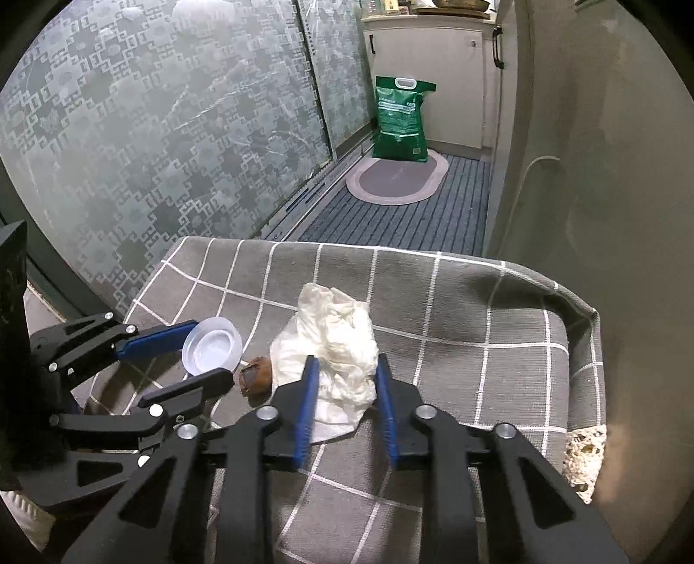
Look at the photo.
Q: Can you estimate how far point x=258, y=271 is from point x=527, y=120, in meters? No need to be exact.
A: 0.39m
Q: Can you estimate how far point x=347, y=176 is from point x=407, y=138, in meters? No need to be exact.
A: 0.34m
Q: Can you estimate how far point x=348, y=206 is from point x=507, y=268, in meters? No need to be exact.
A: 0.91m
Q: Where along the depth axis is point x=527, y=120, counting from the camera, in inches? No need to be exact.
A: 10in
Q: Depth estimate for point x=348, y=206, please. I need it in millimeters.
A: 974mm
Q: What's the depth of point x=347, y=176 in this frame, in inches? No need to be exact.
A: 43in
